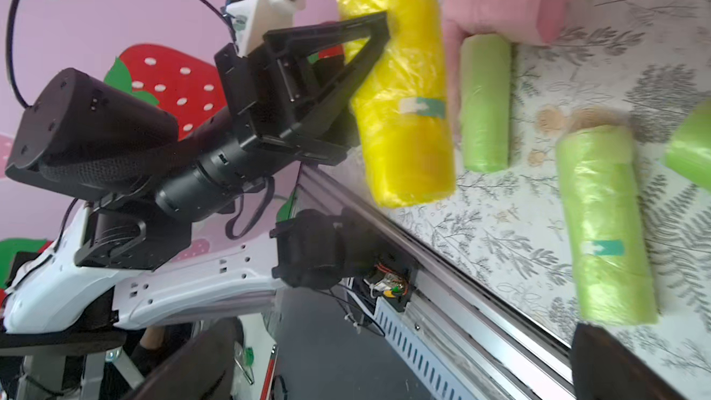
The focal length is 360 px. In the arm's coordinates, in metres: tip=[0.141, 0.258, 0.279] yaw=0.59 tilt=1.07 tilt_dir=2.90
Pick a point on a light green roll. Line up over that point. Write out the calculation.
Light green roll: at (592, 151)
Going straight down, the gripper lands at: (690, 285)
Gap right in the image ~ -0.037 m
Gap up in the image ~ 0.092 m
Image right, in the arm's axes = (cos(yaw), sin(yaw)) = (cos(0.59), sin(0.59)) = (0.831, 0.556)
Image up, in the arm's axes = (-sin(yaw), cos(yaw)) = (-0.556, 0.831)
Move = gap right * image right + gap up * image up = -0.037 * (0.831, 0.556) + 0.092 * (-0.556, 0.831) = (-0.082, 0.056) m
New position = tip + move = (0.141, 0.258) + (-0.082, 0.056) = (0.059, 0.314) m
Distance to move = sqrt((-0.082)**2 + 0.056**2) = 0.099 m
Lined up to begin with (within 0.02 m)? 0.099 >= 0.02, so no
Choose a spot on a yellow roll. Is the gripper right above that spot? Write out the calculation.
Yellow roll: at (399, 104)
Going straight down, the gripper lands at: (690, 285)
Gap right in the image ~ -0.065 m
Gap up in the image ~ 0.095 m
Image right, in the arm's axes = (cos(yaw), sin(yaw)) = (cos(0.59), sin(0.59)) = (0.831, 0.556)
Image up, in the arm's axes = (-sin(yaw), cos(yaw)) = (-0.556, 0.831)
Move = gap right * image right + gap up * image up = -0.065 * (0.831, 0.556) + 0.095 * (-0.556, 0.831) = (-0.107, 0.043) m
New position = tip + move = (0.141, 0.258) + (-0.107, 0.043) = (0.034, 0.301) m
Distance to move = sqrt((-0.107)**2 + 0.043**2) = 0.115 m
Lined up (within 0.02 m)? 0.115 >= 0.02, so no
